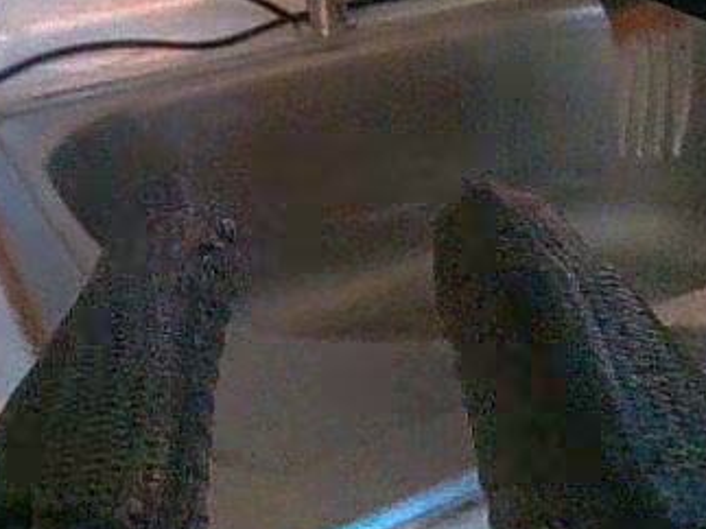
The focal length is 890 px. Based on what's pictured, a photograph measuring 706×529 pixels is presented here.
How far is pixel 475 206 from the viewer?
0.310ft

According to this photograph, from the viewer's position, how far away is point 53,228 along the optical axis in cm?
31.2

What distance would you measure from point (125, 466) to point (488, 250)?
0.04m

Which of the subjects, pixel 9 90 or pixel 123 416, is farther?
pixel 9 90

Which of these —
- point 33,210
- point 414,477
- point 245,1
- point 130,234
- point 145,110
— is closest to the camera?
point 130,234

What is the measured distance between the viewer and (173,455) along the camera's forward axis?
65mm

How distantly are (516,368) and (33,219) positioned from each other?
27.4cm

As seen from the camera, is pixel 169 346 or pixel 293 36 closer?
pixel 169 346

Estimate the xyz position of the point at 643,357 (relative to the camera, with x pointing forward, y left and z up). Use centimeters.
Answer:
(7.2, -2.2, -0.7)

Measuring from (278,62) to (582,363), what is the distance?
0.49 metres

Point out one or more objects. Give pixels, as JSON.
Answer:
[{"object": "fork", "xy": [654, 71]}]

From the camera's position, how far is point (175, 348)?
0.233 feet

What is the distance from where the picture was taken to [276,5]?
1.939ft

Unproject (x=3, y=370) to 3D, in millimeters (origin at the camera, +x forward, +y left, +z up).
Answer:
(223, 90, -28)

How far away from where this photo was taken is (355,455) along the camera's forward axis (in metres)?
0.16

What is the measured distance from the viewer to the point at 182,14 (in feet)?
1.84

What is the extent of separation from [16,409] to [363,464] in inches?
4.00

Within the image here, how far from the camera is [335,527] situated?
0.15m
